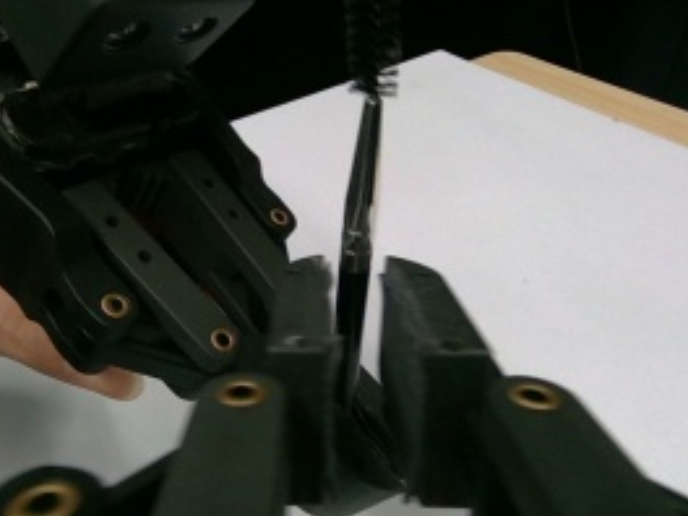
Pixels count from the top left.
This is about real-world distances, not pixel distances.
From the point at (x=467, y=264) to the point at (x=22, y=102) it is 263 mm.
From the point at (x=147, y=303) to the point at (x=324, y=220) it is 251 mm.
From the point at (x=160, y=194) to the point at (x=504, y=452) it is 115 mm.
